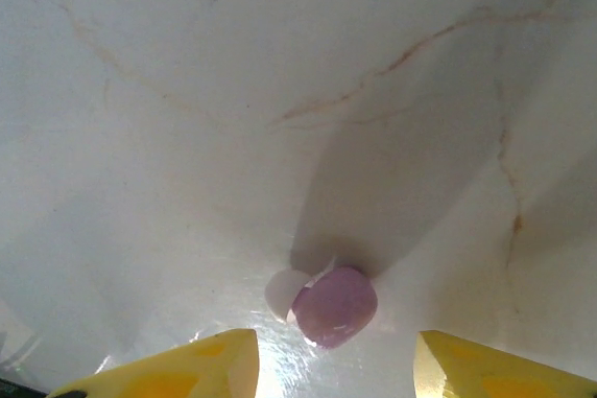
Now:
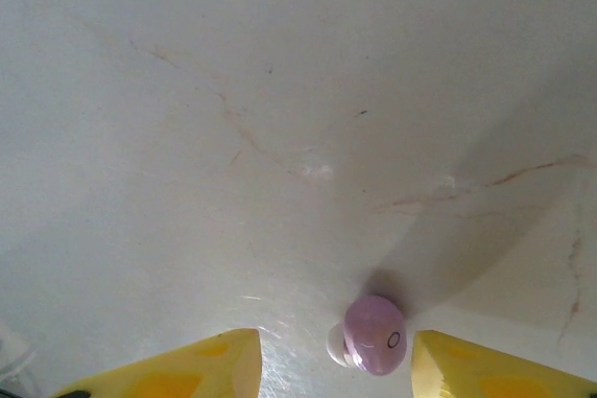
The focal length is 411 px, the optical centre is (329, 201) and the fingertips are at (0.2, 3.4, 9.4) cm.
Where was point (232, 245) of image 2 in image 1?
[141, 198]
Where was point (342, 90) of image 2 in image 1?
out of view
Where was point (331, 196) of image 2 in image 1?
[216, 120]
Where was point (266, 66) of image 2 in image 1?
out of view
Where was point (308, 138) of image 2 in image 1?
[170, 45]
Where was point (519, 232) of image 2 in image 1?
[435, 132]
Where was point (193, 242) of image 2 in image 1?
[104, 201]
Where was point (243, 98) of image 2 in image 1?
[87, 6]
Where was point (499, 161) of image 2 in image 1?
[388, 35]
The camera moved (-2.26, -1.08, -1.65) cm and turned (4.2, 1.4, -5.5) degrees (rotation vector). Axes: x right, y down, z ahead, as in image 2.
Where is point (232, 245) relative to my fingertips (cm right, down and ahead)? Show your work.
Match in image 1: (141, 198)
Lens distortion: small
Without the rotation = (141, 198) rotated by (-4.2, -1.4, 5.5) degrees = (128, 210)
Shift in x = 128 - 232 = -104 px
Pixels from centre = 128 - 329 = -201 px
Depth = (focal length * move right - pixels from centre * move ahead) / shift = (411 * (-2.26) - (-201) * (-1.65)) / (-104) = (-928.86 - 331.65) / (-104) = -1260.51 / (-104) = 12.1 cm
Right of the camera = (x - centre x) * depth / focal length = (232 - 329) * 12.1 / 411 = -2.9 cm
Down from the camera = (y - centre y) * depth / focal length = (245 - 201) * 12.1 / 411 = 1.3 cm
From the fingertips = (right, down, depth) - fingertips = (-2.9, 1.3, 12.1) - (0.2, 3.4, 9.4) = (-3.1, -2.1, 2.7) cm
Between the fingers? no
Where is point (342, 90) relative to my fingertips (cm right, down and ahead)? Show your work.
Match in image 1: out of view, so can't triangulate
Depth by eye ~ 8.0 cm
Right of the camera = (x - centre x) * depth / focal length = (342 - 329) * 8.0 / 411 = 0.3 cm
Down from the camera = (y - centre y) * depth / focal length = (90 - 201) * 8.0 / 411 = -2.2 cm
From the fingertips = (right, down, depth) - fingertips = (0.3, -2.2, 8.0) - (0.2, 3.4, 9.4) = (0.1, -5.6, -1.4) cm
Between the fingers? no
